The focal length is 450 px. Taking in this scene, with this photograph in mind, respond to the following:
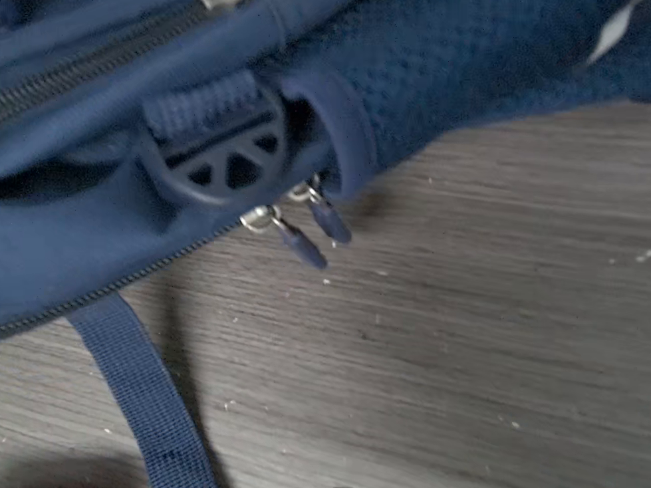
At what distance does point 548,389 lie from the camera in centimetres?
15.7

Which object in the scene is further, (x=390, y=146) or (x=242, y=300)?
(x=242, y=300)

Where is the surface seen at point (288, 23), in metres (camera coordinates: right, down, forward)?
(-0.008, -0.044, 0.098)

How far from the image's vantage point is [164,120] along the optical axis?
3.65 inches

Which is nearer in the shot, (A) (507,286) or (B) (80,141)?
(B) (80,141)

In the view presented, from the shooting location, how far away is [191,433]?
16.8cm

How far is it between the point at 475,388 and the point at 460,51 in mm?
107

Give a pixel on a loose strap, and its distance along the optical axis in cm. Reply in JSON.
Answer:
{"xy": [158, 406], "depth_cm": 17.1}

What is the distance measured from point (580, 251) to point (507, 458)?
0.071m

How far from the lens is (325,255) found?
0.178 metres

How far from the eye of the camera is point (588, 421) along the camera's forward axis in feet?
0.502

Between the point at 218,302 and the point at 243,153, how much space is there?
0.323ft

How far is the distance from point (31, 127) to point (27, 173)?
0.034 feet

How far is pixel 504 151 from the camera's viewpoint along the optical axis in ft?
0.580

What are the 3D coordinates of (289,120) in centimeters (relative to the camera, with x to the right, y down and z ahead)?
(-0.9, -2.6, 9.9)

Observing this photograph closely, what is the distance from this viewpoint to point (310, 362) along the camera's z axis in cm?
17.0

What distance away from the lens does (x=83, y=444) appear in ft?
0.583

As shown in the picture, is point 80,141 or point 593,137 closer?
point 80,141
